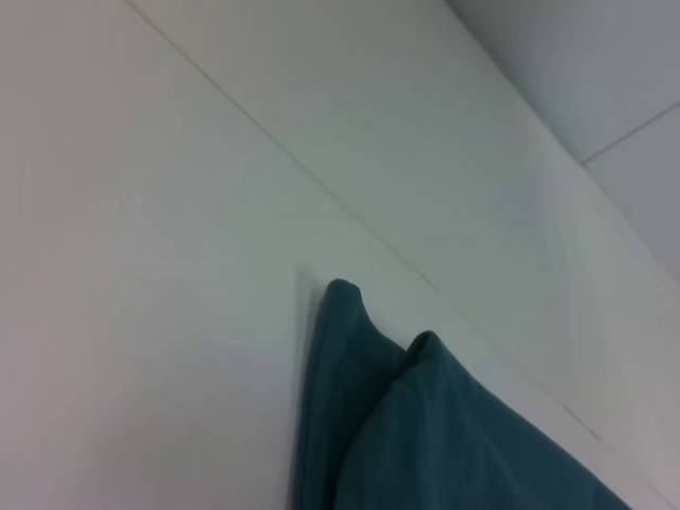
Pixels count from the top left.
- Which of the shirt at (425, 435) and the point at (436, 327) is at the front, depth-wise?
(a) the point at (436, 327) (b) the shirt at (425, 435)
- (b)
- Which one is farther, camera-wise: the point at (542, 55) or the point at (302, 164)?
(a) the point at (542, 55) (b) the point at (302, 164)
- (a)
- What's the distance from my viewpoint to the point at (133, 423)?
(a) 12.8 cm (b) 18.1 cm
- (b)
